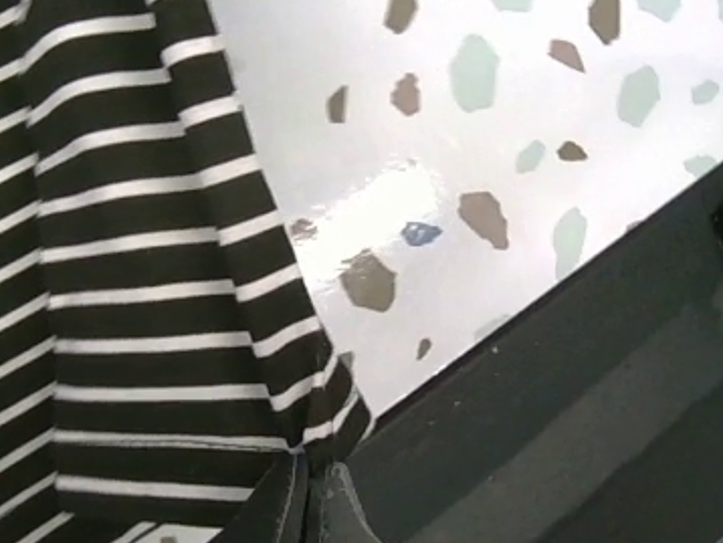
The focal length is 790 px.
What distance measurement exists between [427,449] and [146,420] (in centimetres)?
8.7

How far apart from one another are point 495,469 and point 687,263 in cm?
9.4

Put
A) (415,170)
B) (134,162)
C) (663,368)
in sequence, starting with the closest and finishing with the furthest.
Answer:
(134,162)
(415,170)
(663,368)

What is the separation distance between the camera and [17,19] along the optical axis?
7.02 inches

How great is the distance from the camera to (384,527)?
0.221 meters

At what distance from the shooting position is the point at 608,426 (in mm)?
249

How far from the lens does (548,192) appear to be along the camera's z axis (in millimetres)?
240

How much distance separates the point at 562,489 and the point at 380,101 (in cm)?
13.0

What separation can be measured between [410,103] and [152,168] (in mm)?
80

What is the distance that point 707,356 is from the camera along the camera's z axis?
263 millimetres

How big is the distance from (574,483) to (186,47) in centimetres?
17.1

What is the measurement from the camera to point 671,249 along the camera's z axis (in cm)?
25.7

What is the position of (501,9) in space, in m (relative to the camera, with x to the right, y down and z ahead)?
(0.040, -0.074, 0.232)

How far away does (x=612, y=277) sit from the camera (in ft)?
0.816

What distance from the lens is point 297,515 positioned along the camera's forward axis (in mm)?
111

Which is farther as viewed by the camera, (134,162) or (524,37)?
(524,37)

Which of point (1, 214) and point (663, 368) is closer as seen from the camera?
point (1, 214)

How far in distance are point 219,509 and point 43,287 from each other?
6.5 cm

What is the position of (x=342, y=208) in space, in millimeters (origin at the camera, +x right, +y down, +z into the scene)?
(-5, -16, 216)

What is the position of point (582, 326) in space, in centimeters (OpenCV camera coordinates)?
(6.9, 1.7, 24.5)

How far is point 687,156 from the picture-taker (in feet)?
0.853

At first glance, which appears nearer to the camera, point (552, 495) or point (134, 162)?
point (134, 162)

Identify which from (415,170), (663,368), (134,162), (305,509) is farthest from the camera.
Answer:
(663,368)
